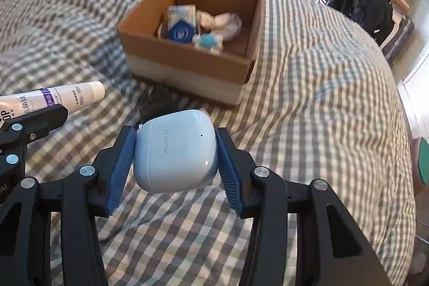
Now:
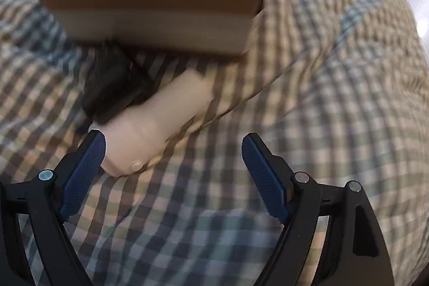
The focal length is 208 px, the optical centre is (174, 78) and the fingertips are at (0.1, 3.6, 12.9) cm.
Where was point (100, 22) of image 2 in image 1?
[158, 69]
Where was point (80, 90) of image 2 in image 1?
[132, 108]
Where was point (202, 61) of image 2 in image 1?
[211, 105]
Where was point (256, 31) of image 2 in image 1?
[248, 93]
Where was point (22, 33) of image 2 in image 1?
[96, 58]
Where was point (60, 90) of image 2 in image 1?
[119, 104]
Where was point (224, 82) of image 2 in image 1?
[221, 120]
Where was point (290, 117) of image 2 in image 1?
[255, 146]
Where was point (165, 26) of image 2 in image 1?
[193, 81]
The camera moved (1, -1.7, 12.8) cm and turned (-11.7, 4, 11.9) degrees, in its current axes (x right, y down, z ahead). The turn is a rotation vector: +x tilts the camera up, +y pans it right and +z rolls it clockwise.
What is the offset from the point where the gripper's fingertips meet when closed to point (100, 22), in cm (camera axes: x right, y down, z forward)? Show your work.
Same point in image 1: (158, 69)
Lens distortion: too large to triangulate
Depth by eye ≈ 16.3 cm
Right of the camera ≈ -6.2 cm
Down from the camera ≈ -4.7 cm
Offset = (right, down, depth) - fingertips = (-6.2, -4.7, 16.3) - (0.1, 3.6, 12.9) = (-6.3, -8.3, 3.4) cm
Is that point where the fingertips would close? no
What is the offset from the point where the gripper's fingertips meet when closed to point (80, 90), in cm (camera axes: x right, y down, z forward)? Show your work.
Same point in image 1: (132, 108)
Lens distortion: too large to triangulate
Depth by eye ≈ 19.1 cm
Right of the camera ≈ -9.3 cm
Down from the camera ≈ 1.2 cm
Offset = (right, down, depth) - fingertips = (-9.3, 1.2, 19.1) - (0.1, 3.6, 12.9) = (-9.4, -2.4, 6.2) cm
Is that point where the fingertips would close? no
